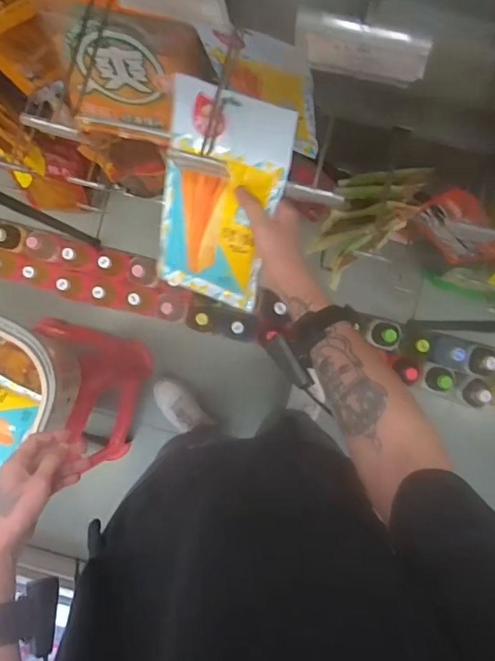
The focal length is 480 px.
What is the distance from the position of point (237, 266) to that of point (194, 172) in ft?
0.417

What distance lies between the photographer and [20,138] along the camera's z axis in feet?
3.303

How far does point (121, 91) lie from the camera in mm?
682

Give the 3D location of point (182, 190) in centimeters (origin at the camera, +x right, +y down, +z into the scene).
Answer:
(-8.2, -17.6, 61.1)

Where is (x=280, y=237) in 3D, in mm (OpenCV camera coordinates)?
(38, -108, 565)

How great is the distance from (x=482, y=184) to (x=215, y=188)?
0.480 m

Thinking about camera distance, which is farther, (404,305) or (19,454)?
(404,305)

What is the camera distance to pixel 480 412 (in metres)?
1.248

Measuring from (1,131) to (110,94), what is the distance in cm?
45.1

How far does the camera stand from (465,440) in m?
1.306

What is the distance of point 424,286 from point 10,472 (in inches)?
40.88

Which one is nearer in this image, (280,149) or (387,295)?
(280,149)

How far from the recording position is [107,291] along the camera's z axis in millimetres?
1291

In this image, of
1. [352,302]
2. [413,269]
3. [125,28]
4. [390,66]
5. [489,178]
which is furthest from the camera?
[352,302]

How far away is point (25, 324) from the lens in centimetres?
133.5

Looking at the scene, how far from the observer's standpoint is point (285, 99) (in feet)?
2.086

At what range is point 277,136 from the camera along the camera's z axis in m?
0.533

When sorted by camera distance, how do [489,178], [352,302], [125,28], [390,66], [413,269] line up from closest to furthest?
[390,66] → [125,28] → [489,178] → [413,269] → [352,302]

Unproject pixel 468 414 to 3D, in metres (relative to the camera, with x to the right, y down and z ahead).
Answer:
(0.585, 0.223, 1.283)

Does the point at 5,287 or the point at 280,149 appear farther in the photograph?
the point at 5,287

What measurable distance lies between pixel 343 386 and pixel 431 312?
34.25 inches

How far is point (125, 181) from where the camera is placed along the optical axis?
4.198 feet

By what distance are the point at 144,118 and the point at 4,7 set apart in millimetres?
212
